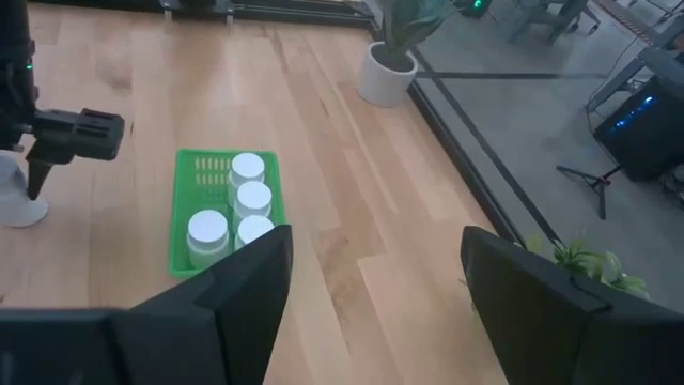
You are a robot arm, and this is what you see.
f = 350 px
What's the forward offset of the green basket located at [203, 165] from the fingertips along the tool axis (mm)?

approx. 307 millimetres

left or right for the green basket located at [203, 165]

left

